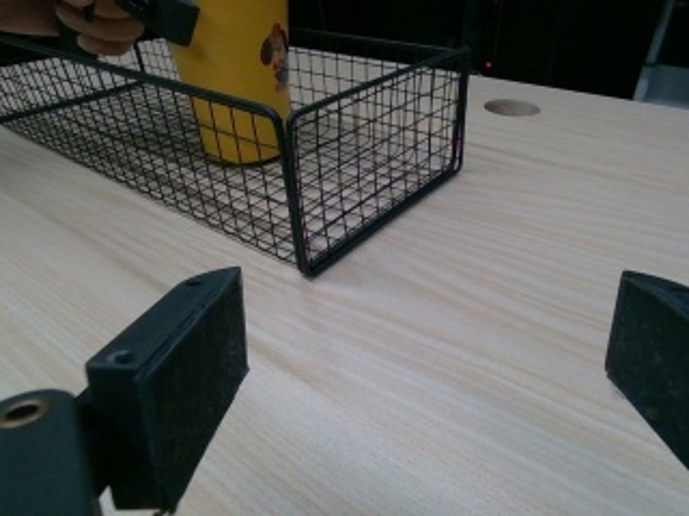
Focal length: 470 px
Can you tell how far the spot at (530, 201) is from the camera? I'd estimate 27.0 centimetres.
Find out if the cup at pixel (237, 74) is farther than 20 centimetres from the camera yes
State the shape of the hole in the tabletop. Round
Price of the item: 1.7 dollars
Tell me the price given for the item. The item's price is 1.7 dollars.
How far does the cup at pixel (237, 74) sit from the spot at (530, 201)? roughly 18.7 centimetres
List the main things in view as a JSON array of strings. ["wire basket", "yellow cup", "wooden table", "gripper jaws", "hole in the table"]
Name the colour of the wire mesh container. Black
